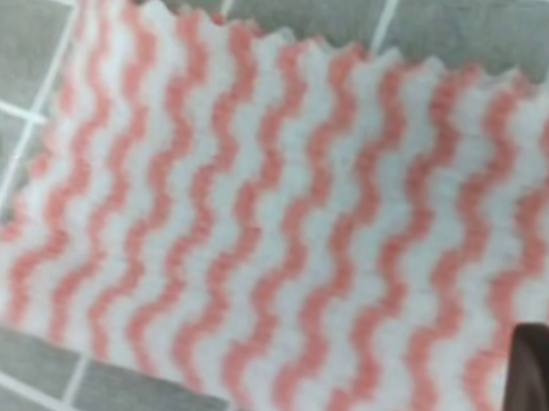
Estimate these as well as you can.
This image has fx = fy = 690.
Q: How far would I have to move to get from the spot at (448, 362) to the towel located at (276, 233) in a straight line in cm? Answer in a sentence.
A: I'd say 5.5cm.
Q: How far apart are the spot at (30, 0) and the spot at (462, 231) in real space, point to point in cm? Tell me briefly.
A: Close to 15.0cm.
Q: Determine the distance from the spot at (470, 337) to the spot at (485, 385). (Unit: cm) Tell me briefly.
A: Estimated: 1.2cm.
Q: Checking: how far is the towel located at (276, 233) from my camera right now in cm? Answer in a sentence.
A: The towel located at (276, 233) sits about 18.6cm away.
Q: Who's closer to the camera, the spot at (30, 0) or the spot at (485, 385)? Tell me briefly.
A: the spot at (485, 385)
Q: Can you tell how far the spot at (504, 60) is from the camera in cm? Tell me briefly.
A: Roughly 18.4cm.
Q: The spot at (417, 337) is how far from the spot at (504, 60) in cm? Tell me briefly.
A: roughly 7.7cm
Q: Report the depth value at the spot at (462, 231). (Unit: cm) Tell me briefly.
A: Somewhere near 17.5cm.
